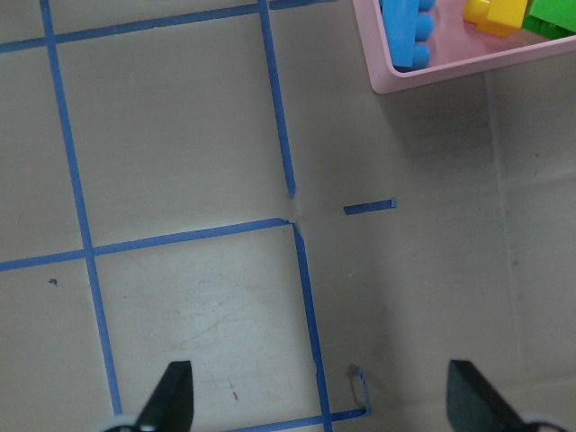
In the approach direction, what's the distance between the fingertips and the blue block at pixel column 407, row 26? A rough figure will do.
12 in

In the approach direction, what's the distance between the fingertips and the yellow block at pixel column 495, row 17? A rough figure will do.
12 in

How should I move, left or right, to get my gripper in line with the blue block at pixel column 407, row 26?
right

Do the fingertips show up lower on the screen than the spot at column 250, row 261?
yes

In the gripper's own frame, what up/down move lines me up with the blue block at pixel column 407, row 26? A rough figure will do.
up by 9 in

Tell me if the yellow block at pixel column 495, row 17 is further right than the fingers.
yes

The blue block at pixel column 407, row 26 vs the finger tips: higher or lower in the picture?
higher

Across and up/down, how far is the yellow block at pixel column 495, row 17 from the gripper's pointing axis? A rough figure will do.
right by 8 in, up by 9 in

